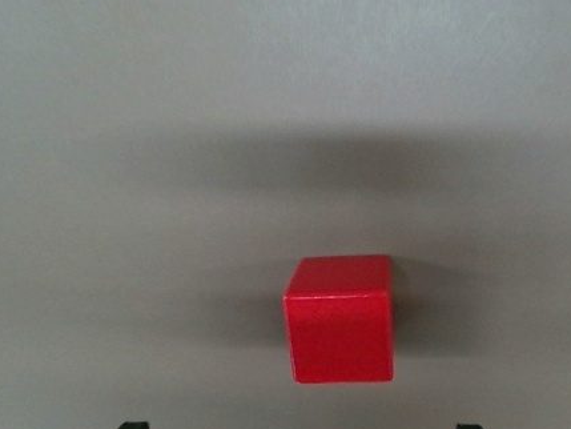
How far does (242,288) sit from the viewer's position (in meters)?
0.30

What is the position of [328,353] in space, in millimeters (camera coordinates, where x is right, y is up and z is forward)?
(21, -67, 245)

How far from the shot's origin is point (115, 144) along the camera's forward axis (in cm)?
28.7

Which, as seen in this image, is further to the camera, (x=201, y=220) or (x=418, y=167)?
(x=201, y=220)

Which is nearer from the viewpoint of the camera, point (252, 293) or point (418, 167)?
point (418, 167)

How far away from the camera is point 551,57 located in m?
0.24

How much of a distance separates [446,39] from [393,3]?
3.0cm

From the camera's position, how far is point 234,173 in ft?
0.92

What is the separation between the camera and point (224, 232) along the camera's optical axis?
11.38 inches

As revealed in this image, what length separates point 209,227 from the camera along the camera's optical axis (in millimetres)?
290

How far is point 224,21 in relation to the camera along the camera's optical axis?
261mm

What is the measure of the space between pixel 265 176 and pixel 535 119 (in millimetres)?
139

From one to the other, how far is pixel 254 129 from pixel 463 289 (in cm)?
14.1

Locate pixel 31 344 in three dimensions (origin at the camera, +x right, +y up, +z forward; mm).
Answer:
(-157, -81, 331)

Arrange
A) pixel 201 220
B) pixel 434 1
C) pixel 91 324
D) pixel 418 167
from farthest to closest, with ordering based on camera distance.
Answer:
pixel 91 324, pixel 201 220, pixel 418 167, pixel 434 1

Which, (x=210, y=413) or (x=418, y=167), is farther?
(x=210, y=413)

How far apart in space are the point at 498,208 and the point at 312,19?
133mm

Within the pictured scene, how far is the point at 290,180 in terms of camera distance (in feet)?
0.90

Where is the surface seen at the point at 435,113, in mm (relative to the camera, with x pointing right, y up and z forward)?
(75, 50, 253)

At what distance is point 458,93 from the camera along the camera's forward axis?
0.815 ft

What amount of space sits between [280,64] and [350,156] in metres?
0.06

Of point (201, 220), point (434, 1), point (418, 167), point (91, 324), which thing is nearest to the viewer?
point (434, 1)

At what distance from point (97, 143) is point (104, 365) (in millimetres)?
137
